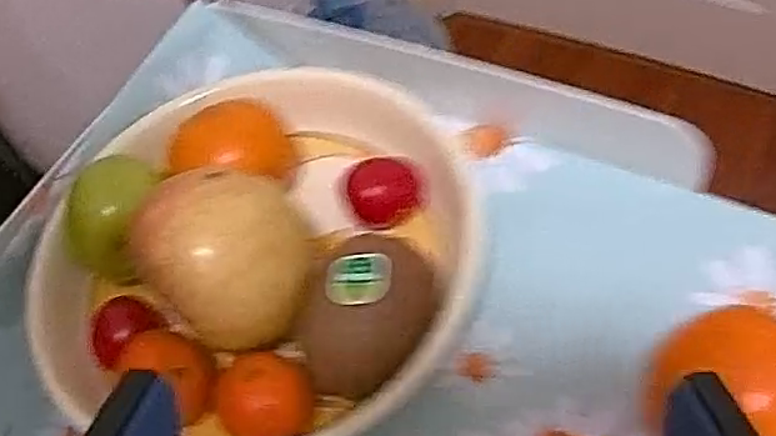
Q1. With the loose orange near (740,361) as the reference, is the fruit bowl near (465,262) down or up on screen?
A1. up

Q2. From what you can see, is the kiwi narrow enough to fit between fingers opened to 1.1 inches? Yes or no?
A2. no

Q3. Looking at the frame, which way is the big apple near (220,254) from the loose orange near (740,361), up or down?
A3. up

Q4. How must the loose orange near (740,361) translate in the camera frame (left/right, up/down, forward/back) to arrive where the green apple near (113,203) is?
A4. left 9.1 inches, up 1.9 inches and forward 3.1 inches

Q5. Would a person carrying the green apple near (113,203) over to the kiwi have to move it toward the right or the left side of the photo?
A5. right

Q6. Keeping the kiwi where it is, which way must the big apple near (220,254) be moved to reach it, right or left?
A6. right

